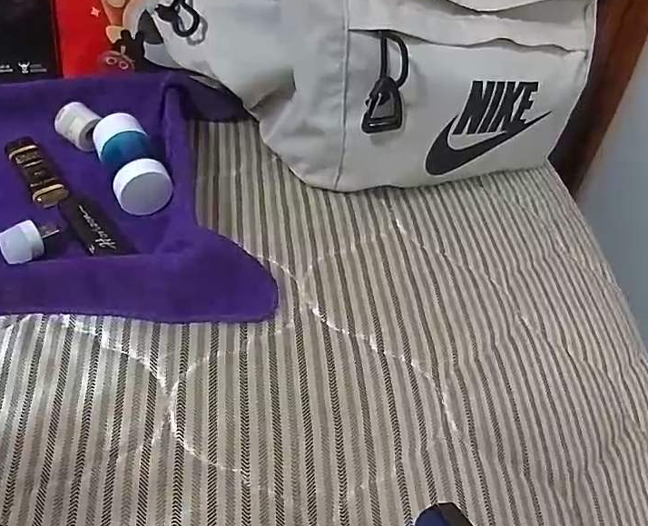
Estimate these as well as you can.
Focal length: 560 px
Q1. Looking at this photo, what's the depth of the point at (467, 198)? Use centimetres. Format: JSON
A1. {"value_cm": 44.7}

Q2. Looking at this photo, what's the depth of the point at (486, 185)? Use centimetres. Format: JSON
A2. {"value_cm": 47.0}

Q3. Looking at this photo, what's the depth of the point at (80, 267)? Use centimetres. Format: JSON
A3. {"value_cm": 26.5}

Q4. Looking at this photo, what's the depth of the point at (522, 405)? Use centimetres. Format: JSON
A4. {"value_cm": 31.5}

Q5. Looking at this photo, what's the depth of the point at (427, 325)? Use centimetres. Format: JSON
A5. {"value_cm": 34.0}

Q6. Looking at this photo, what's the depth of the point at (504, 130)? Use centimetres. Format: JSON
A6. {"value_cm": 41.7}

